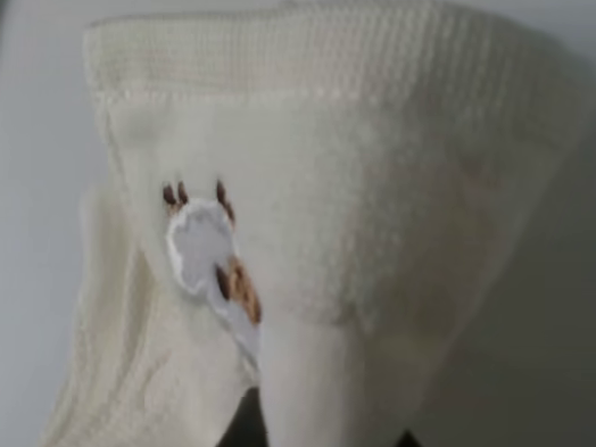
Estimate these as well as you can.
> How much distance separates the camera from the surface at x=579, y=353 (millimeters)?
165 mm
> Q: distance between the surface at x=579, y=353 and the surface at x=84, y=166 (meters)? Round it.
0.18 m
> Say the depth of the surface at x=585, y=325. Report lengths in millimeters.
165 mm
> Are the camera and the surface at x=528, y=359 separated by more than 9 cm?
Yes
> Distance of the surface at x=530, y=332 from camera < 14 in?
Yes
